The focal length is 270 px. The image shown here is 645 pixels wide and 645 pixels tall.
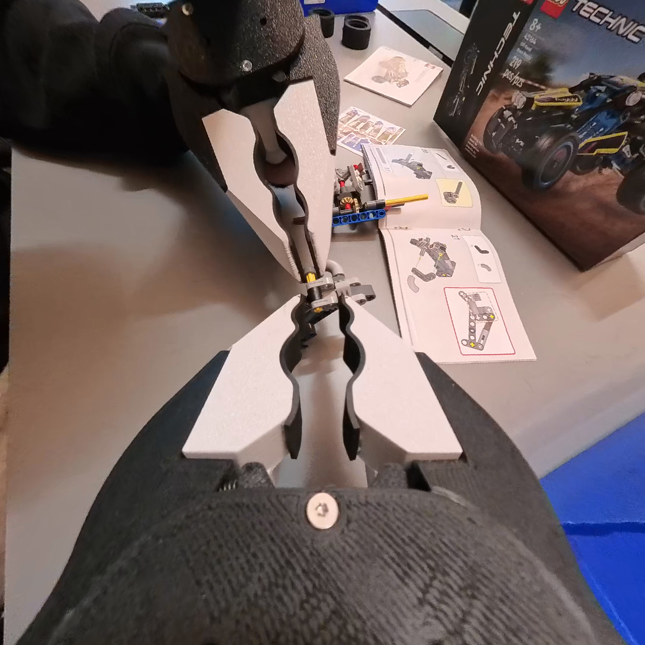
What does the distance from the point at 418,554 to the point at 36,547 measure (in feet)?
0.63

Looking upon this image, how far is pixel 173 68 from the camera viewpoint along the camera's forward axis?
0.481 ft

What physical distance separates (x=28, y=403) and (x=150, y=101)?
0.23 meters

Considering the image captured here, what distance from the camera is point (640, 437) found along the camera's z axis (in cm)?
15.1

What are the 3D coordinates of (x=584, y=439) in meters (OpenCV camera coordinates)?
(0.176, 0.079, 0.182)

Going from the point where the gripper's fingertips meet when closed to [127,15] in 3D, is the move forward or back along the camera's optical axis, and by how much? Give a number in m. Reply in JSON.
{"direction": "forward", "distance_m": 0.045}

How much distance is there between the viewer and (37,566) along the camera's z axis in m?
0.13

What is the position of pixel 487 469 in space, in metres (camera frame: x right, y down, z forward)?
(0.037, 0.033, 0.060)

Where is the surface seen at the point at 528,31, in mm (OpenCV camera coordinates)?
(174, -246, 229)

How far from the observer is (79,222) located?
0.23m

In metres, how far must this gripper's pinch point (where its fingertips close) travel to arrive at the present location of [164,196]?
0.20

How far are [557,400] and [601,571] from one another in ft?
0.30

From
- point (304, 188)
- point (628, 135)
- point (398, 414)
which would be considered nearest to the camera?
point (398, 414)

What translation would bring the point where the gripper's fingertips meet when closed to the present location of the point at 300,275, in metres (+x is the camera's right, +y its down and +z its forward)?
(-0.013, -0.013, 0.004)

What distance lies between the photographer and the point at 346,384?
0.18 m

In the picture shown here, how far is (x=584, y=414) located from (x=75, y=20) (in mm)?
471

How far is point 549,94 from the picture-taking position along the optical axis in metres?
0.23

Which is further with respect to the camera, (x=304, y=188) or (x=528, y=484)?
(x=304, y=188)

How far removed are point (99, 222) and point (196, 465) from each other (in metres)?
0.26

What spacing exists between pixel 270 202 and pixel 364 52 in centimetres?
46.5

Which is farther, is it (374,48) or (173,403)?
(374,48)

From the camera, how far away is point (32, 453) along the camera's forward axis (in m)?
0.15

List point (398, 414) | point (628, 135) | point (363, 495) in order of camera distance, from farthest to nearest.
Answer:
point (628, 135) > point (398, 414) > point (363, 495)

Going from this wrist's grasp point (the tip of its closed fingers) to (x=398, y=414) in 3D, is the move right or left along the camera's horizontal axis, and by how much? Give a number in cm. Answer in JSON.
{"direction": "right", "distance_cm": 2.0}

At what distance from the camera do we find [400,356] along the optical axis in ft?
0.30

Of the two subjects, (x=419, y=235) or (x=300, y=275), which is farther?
(x=419, y=235)

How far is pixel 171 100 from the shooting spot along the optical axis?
14.7cm
